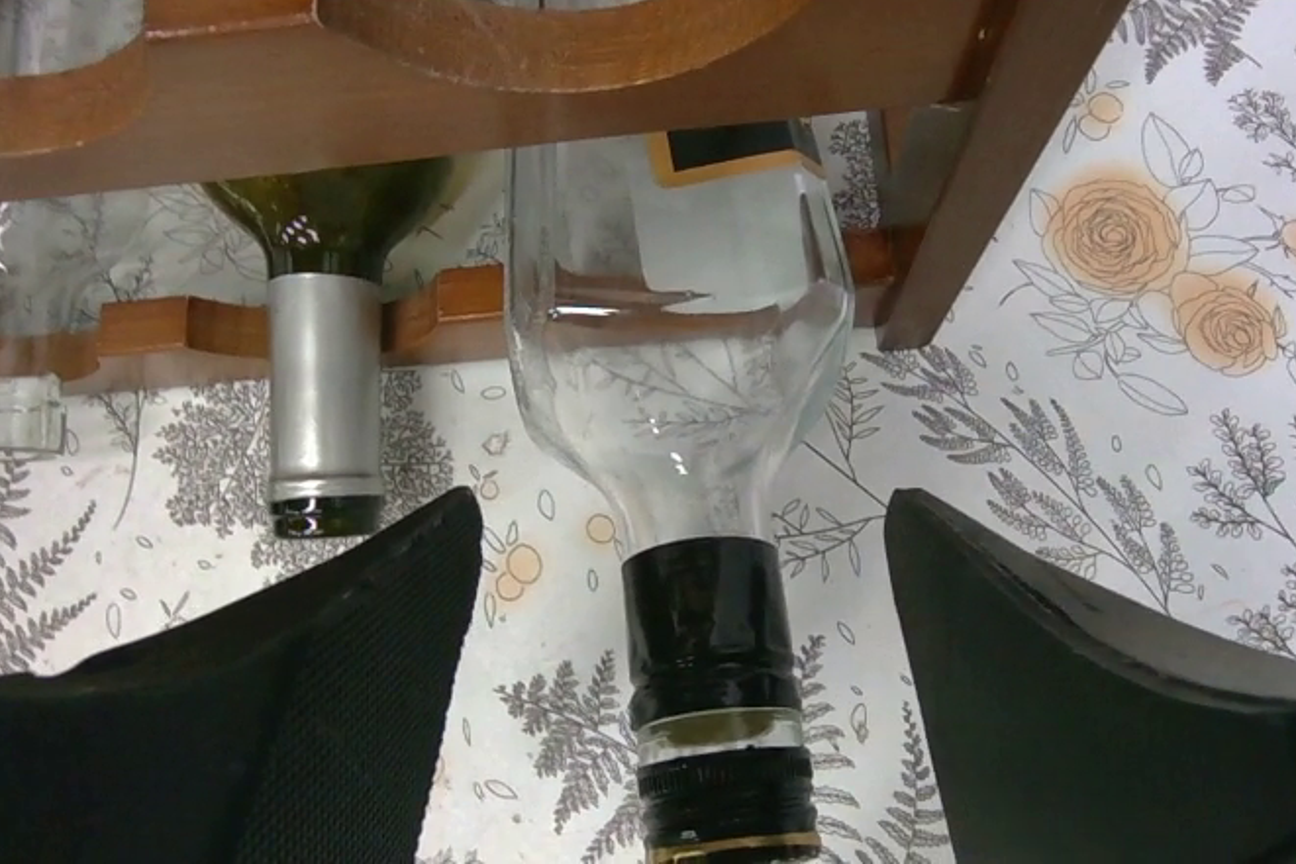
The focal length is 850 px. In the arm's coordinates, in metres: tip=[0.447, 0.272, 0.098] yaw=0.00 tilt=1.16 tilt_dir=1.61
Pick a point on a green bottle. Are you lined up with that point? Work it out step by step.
Green bottle: pixel (322, 394)
Going straight down, the gripper lands at: (687, 509)
Gap right in the image ≈ -0.098 m
Gap up in the image ≈ 0.039 m
Image right, in the arm's axes = (cos(yaw), sin(yaw)) = (cos(0.00), sin(0.00)) = (1.000, 0.000)
Image up, in the arm's axes = (-sin(yaw), cos(yaw)) = (0.000, 1.000)
Move = gap right × image right + gap up × image up = -0.098 × (1.000, 0.000) + 0.039 × (0.000, 1.000) = (-0.098, 0.039) m
Target = tip + move = (0.447, 0.272) + (-0.098, 0.039) = (0.349, 0.311) m
Distance to move = √((-0.098)² + 0.039²) = 0.105 m
Lined up (within 0.02 m)? 0.105 ≥ 0.02, so no
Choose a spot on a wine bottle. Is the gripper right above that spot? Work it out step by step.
Wine bottle: pixel (683, 316)
Going straight down, the gripper lands at: (687, 509)
Gap right in the image ≈ 0.000 m
Gap up in the image ≈ 0.035 m
Image right, in the arm's axes = (cos(yaw), sin(yaw)) = (cos(0.00), sin(0.00)) = (1.000, 0.000)
Image up, in the arm's axes = (-sin(yaw), cos(yaw)) = (0.000, 1.000)
Move = gap right × image right + gap up × image up = 0.000 × (1.000, 0.000) + 0.035 × (0.000, 1.000) = (0.000, 0.035) m
Target = tip + move = (0.447, 0.272) + (0.000, 0.035) = (0.447, 0.307) m
Distance to move = √(0.000² + 0.035²) = 0.035 m
Lined up (within 0.02 m)? 0.035 ≥ 0.02, so no
